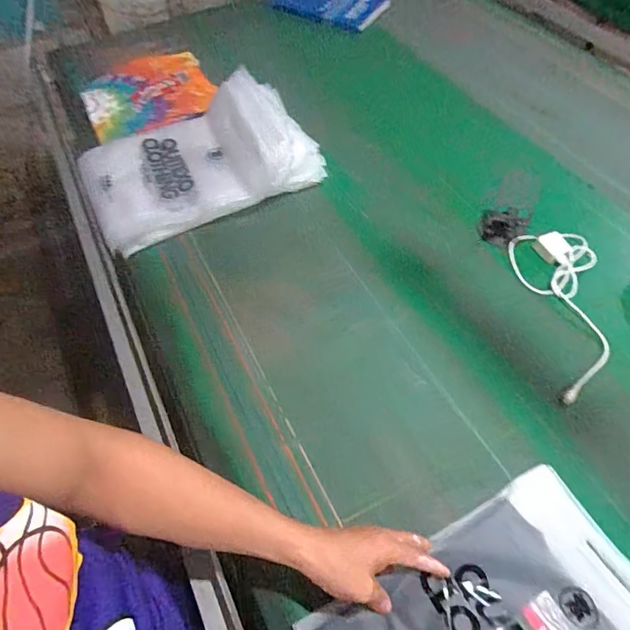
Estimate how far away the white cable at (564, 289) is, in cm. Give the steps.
Edge pixels: (516, 236), (578, 397)
Actual size ≈ 26.8 cm
Apparent size = √((578 − 516)² + (397 − 236)²) = 173 px
Focal length ≈ 440 px
Depth = focal length × actual size ÷ apparent size = 440 × 26.8 ÷ 173 = 68.2 cm
